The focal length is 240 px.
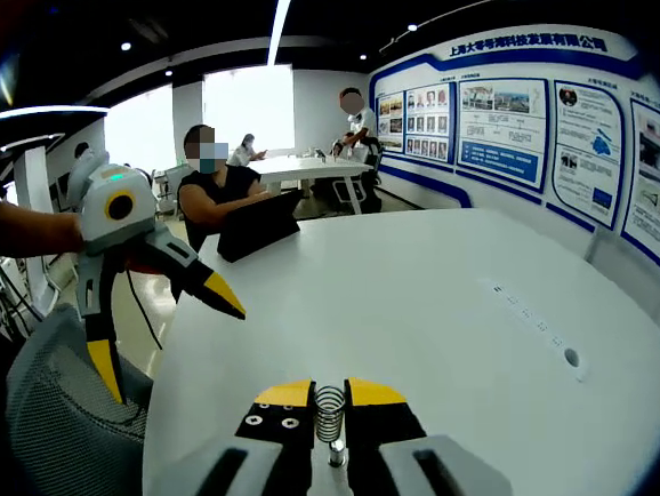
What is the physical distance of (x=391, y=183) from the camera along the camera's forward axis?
4021mm

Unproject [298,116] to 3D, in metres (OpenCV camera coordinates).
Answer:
(-0.578, -2.453, 3.963)

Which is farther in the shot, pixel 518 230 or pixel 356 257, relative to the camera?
pixel 518 230

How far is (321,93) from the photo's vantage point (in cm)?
388.2

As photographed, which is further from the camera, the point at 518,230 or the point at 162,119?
the point at 162,119

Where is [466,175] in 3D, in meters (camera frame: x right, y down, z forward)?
(1.537, -0.852, 2.338)

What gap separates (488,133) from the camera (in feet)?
6.113

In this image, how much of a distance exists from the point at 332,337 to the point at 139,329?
173.5 centimetres

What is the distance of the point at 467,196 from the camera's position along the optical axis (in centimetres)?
238.9

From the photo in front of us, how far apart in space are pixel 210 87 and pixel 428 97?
3.676 m

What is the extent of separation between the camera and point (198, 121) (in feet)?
11.549

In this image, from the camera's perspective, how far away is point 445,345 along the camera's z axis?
27.8cm

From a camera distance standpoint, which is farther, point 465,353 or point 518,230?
point 518,230

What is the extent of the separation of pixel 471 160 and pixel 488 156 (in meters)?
0.266

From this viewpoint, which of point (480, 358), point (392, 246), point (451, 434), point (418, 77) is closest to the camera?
point (451, 434)

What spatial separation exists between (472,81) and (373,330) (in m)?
2.862

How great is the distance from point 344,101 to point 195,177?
6.546 ft

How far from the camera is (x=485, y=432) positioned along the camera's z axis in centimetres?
15.5

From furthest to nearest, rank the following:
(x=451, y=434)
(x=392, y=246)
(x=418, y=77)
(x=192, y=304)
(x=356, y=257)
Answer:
(x=418, y=77) → (x=392, y=246) → (x=356, y=257) → (x=192, y=304) → (x=451, y=434)

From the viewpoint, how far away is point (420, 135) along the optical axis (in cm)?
297.1

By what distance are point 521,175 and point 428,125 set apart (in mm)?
1553

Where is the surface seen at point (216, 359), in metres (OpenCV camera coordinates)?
(-0.150, 0.143, 0.265)

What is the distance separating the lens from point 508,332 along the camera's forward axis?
0.283 metres
